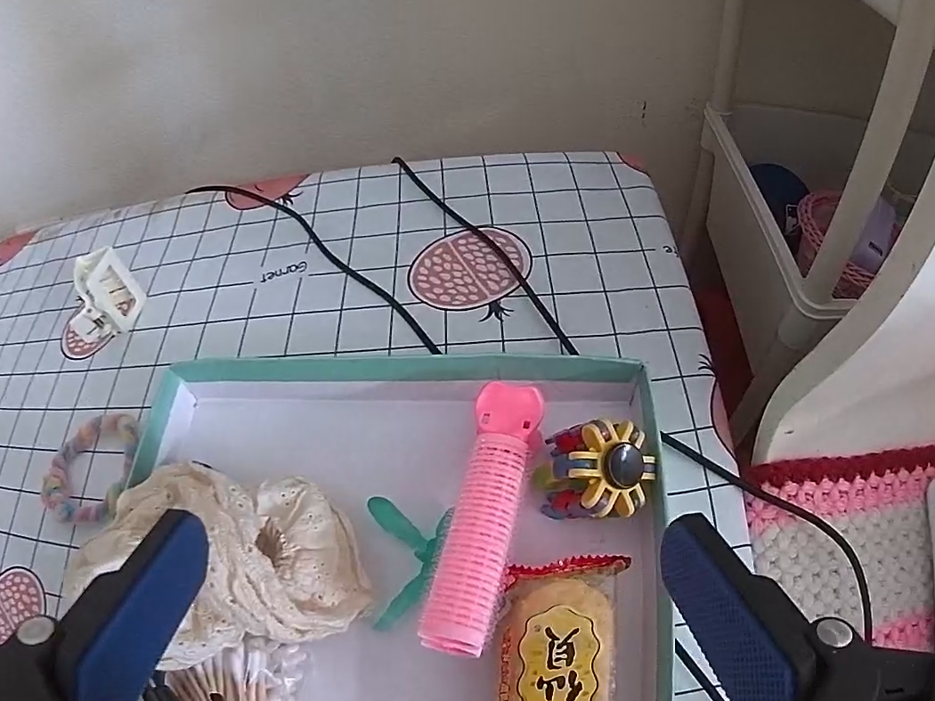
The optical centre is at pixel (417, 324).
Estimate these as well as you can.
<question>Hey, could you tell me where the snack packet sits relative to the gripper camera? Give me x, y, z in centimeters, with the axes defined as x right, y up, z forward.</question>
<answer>(4.3, -9.7, 16.7)</answer>
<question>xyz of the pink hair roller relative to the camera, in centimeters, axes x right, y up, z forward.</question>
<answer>(0.9, -8.5, 15.9)</answer>
